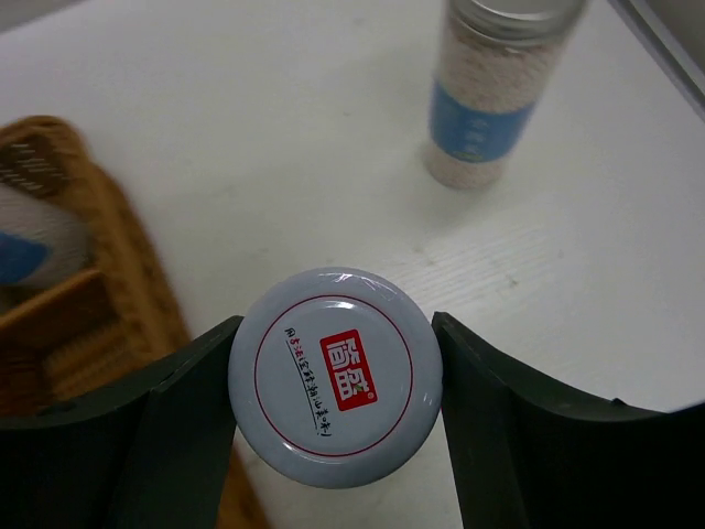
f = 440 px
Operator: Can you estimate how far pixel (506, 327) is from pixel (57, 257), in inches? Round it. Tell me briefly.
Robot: Pixel (57, 257) and pixel (506, 327) are 11 in apart.
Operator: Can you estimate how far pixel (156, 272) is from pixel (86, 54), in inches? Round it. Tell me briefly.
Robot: Pixel (86, 54) and pixel (156, 272) are 9 in apart.
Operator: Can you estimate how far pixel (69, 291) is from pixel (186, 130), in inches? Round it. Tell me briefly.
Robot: Pixel (186, 130) and pixel (69, 291) are 6 in apart.
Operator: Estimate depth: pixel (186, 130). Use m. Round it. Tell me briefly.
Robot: The camera sees pixel (186, 130) at a depth of 0.34 m.
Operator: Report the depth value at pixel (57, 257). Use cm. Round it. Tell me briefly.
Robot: Pixel (57, 257) sits 27 cm from the camera.
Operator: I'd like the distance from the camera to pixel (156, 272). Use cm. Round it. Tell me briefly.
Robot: Pixel (156, 272) is at a depth of 29 cm.
